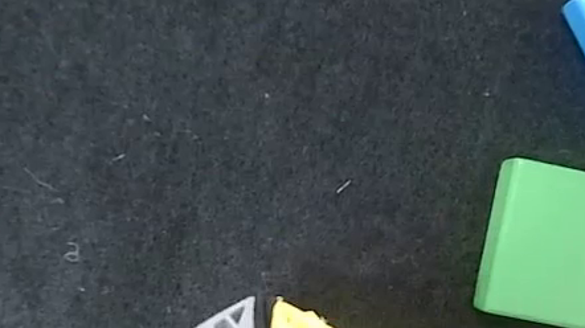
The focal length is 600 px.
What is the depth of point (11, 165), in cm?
14.1
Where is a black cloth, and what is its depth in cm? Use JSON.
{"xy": [226, 107], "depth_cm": 14.3}
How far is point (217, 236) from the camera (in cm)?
14.2
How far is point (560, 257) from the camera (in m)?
0.136
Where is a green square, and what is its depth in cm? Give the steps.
Pixel: (568, 242)
Edge pixels: (552, 323), (583, 172)
Apparent size = sqrt((583 - 552)**2 + (323 - 172)**2) = 154 px
Actual size ~ 3.4 cm
Depth = focal length * actual size / apparent size = 600 * 3.4 / 154 = 13.2 cm
